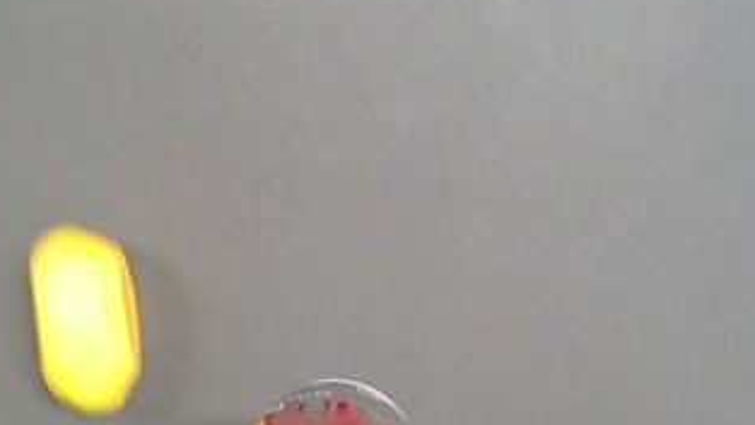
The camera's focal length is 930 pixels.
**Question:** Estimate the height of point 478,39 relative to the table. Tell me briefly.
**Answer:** It's 0.0 centimetres up.

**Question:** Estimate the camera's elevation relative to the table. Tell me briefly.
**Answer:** The camera is at 45.5 centimetres.

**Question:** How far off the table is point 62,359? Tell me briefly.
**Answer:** It's 4.6 centimetres up.

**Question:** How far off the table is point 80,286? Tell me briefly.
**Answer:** Its height is 4.2 centimetres.

